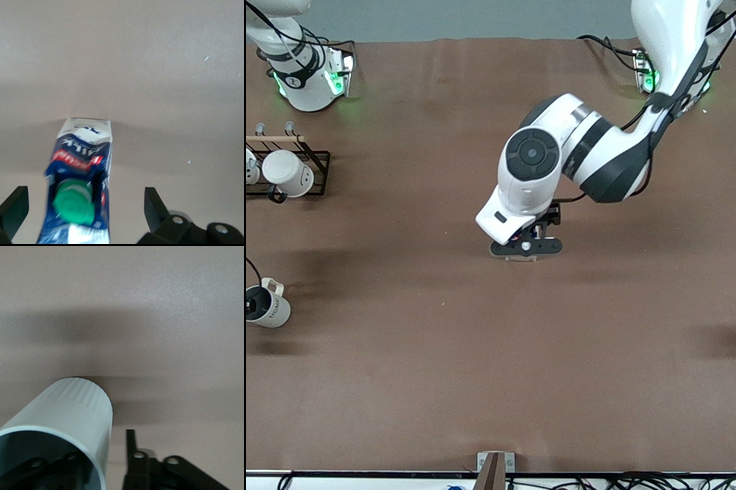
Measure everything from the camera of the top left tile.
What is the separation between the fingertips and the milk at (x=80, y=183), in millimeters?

14 millimeters

